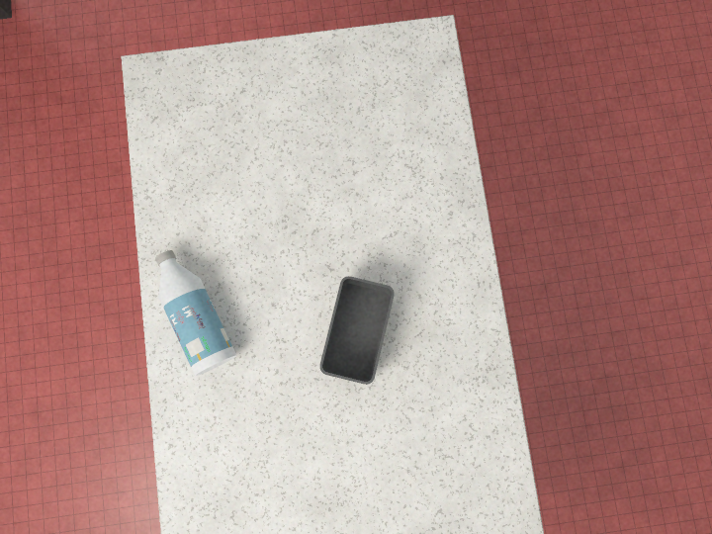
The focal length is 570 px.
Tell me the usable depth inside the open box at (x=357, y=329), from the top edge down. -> 6.7 centimeters
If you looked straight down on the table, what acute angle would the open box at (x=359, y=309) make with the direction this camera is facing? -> 12°
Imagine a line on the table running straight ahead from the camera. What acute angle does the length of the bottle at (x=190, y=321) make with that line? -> 29°
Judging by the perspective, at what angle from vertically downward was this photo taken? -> 8°
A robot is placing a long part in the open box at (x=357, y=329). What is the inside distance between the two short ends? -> 14.5 centimeters
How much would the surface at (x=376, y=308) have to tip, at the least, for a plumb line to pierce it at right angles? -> 0°
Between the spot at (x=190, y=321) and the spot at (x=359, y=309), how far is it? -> 26.7 centimeters
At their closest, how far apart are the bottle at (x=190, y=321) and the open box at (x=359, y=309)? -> 13.4 centimeters
